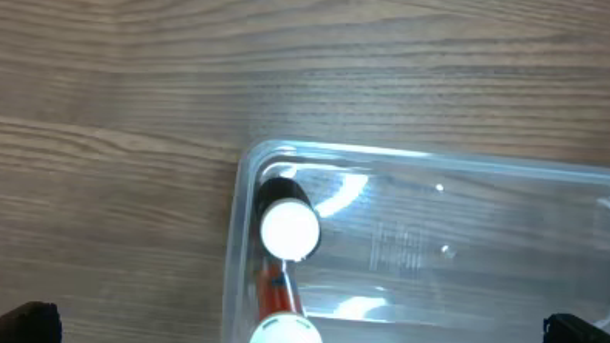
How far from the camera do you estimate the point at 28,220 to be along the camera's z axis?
1.137 feet

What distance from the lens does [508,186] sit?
385mm

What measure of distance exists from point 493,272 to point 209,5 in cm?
29.1

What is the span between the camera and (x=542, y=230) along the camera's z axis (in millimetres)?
388

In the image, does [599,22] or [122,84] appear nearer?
[122,84]

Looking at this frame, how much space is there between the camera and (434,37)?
378mm

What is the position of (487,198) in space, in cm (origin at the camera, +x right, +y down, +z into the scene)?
(13.8, 2.0, 38.3)

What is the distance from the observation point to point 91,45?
1.149 ft

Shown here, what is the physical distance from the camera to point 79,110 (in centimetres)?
35.0

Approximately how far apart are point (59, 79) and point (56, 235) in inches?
4.31

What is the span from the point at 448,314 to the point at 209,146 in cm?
21.7

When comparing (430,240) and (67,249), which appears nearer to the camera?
(67,249)

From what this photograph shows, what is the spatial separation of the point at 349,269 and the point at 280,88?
0.142 metres

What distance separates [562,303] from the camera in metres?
0.390

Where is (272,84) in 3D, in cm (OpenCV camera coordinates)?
(-2.4, -6.4, 36.5)

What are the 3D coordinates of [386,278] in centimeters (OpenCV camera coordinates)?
(6.0, 7.9, 37.5)

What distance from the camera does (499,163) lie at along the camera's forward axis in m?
0.384

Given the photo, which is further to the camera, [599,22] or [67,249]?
[599,22]

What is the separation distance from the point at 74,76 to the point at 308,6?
0.572 ft

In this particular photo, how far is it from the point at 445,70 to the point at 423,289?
16.6 cm

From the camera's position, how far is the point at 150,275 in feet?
1.168
